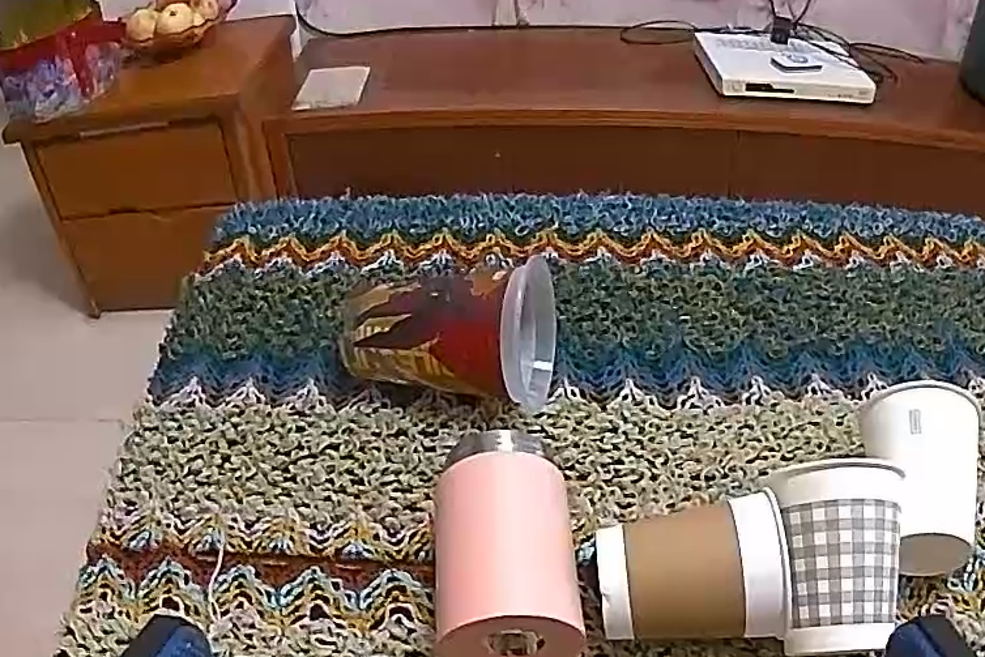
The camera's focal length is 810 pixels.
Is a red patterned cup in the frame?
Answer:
yes
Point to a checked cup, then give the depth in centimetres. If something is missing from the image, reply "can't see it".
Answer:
845,554, 33 cm
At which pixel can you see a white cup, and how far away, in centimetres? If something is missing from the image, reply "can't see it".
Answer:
924,469, 37 cm
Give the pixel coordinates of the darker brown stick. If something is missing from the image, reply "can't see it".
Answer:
can't see it
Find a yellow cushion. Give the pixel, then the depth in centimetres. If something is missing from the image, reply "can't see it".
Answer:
can't see it
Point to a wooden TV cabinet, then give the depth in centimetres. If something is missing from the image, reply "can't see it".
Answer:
669,136, 137 cm
